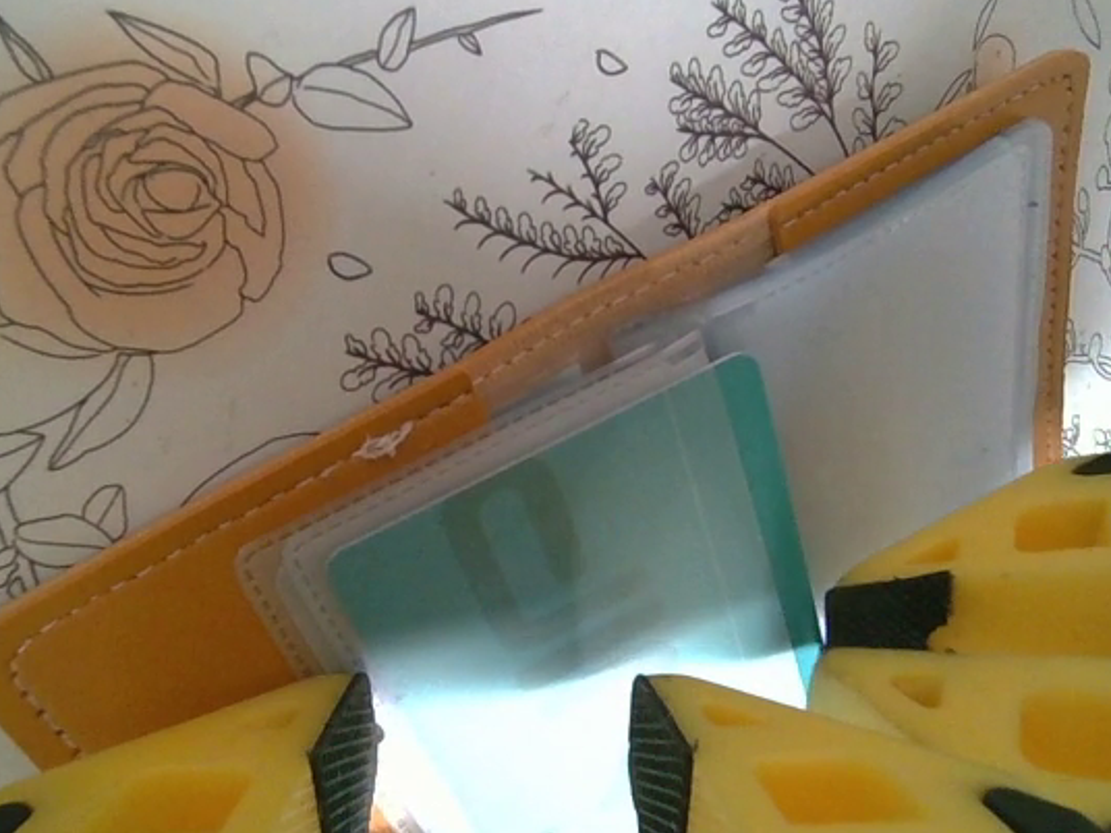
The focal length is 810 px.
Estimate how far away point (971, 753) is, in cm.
7.7
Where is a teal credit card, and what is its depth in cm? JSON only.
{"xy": [633, 550], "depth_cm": 9.8}
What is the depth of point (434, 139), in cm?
8.4
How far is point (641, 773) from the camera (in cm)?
9.1
